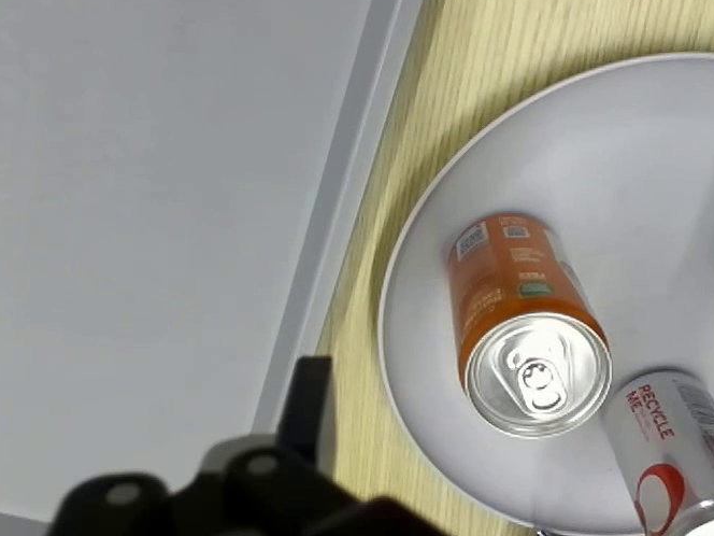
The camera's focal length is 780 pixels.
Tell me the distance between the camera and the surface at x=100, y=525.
about 3.9 in
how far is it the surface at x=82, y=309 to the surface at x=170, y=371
about 2.1 in
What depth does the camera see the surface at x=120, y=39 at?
about 13.4 in
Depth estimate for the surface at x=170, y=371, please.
about 16.0 in
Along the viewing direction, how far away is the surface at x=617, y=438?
about 15.2 in
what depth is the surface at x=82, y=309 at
about 15.5 in
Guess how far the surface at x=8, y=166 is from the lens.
about 14.3 in
